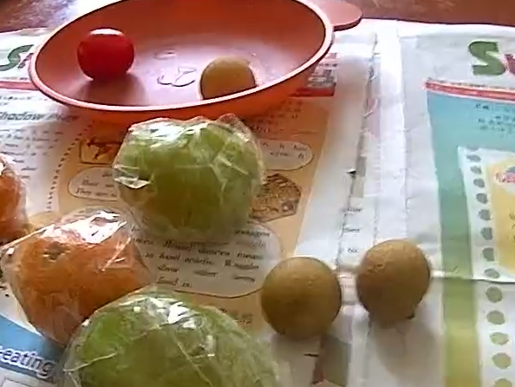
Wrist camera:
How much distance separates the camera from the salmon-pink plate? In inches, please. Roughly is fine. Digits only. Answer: 11
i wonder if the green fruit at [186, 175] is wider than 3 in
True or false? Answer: False
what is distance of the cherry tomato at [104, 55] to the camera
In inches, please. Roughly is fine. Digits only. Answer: 10
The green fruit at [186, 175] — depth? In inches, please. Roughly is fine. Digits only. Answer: 6
